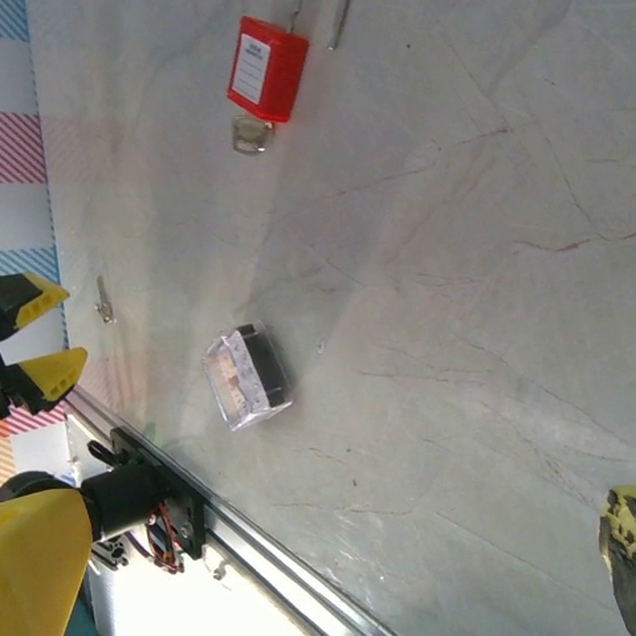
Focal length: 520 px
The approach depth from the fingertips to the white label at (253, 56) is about 9.8 inches.
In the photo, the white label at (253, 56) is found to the left of the gripper.
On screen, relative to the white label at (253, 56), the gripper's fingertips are lower.
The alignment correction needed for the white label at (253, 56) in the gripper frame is 1.8 inches to the left and 3.0 inches up.
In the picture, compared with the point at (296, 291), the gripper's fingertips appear lower.
